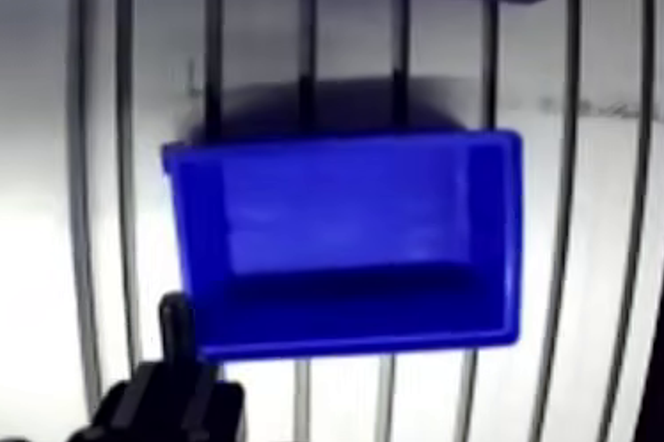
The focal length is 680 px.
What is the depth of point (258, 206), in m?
0.368
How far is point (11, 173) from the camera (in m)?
0.351
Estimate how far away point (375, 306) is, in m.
0.354
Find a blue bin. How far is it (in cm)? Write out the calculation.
Position in the image: (352, 233)
Edges: (181, 254), (521, 237)
Apparent size = sqrt((521 - 181)^2 + (254 - 237)^2) = 340 px
Real size ≈ 16.8 cm
Depth = focal length * real size / apparent size = 680 * 16.8 / 340 = 33.6 cm
